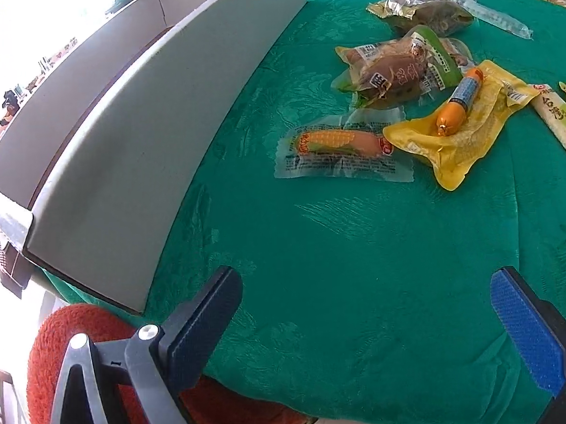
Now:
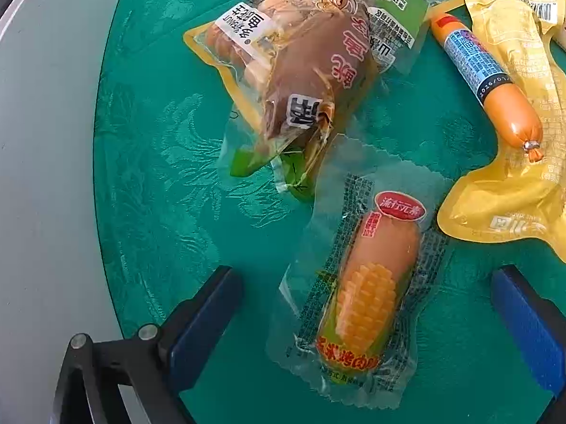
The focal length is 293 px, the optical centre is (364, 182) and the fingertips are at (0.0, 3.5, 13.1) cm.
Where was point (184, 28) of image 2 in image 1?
[337, 45]
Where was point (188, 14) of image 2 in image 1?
[341, 39]
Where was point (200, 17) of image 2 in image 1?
[348, 44]
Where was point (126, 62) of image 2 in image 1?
[295, 45]
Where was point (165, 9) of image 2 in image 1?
[328, 31]
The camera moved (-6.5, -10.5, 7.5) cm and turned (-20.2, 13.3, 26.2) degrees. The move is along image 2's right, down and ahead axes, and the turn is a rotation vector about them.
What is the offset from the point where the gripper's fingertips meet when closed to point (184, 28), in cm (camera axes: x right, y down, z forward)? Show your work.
In image 1: (337, 45)
Lens distortion: too large to triangulate
Depth ≈ 14.5 cm
Right of the camera ≈ -11.7 cm
Down from the camera ≈ -10.1 cm
Offset = (right, down, depth) − fingertips = (-11.7, -10.1, 14.5) − (0.0, 3.5, 13.1) = (-11.7, -13.6, 1.4) cm
Would closing now pinch that exact spot? no
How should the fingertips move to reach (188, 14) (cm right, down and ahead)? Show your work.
In image 1: (341, 39)
Lens distortion: too large to triangulate
Depth ≈ 14.9 cm
Right of the camera ≈ -12.1 cm
Down from the camera ≈ -11.6 cm
Offset = (right, down, depth) − fingertips = (-12.1, -11.6, 14.9) − (0.0, 3.5, 13.1) = (-12.1, -15.1, 1.8) cm
Would closing now pinch that exact spot? no
